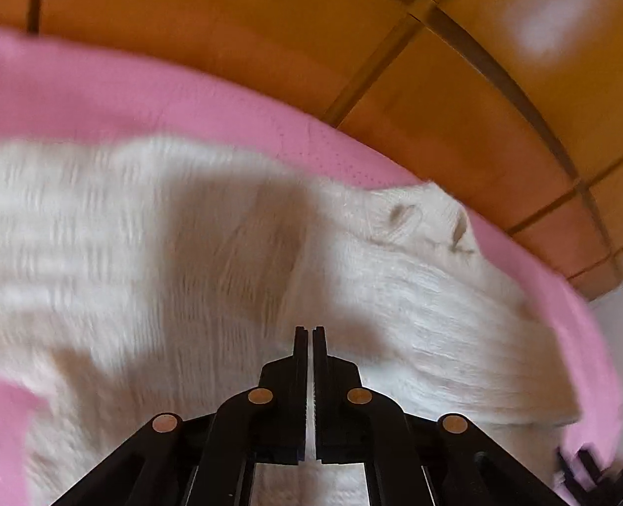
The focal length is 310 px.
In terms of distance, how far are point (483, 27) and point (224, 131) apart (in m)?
0.251

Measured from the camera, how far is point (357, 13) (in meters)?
0.197

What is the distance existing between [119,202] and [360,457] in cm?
14.7

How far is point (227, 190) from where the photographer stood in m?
0.165

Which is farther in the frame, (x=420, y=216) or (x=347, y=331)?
(x=420, y=216)

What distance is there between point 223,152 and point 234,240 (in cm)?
6.0

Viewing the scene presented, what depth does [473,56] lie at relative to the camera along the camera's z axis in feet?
0.715

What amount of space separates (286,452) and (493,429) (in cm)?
22.1

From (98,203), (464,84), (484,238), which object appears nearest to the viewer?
(98,203)

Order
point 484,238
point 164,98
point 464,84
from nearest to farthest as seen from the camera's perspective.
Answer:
1. point 164,98
2. point 464,84
3. point 484,238

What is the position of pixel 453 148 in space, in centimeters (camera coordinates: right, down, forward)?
(16.8, -12.4, 31.7)

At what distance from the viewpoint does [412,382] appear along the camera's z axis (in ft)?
0.554

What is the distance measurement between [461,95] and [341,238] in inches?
8.50

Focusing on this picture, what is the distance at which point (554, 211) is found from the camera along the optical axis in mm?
400

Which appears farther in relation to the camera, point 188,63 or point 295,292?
point 188,63

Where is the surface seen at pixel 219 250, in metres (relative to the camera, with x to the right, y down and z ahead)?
(-0.046, -0.002, 0.148)

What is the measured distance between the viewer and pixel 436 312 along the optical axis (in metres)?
0.209

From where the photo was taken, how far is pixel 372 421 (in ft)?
0.220

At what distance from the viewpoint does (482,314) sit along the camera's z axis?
0.239 meters

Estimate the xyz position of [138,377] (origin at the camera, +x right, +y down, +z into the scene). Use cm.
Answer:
(-7.0, 5.0, 10.2)

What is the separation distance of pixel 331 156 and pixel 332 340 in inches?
5.87

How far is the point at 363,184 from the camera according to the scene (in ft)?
0.802

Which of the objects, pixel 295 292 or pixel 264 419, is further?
pixel 295 292
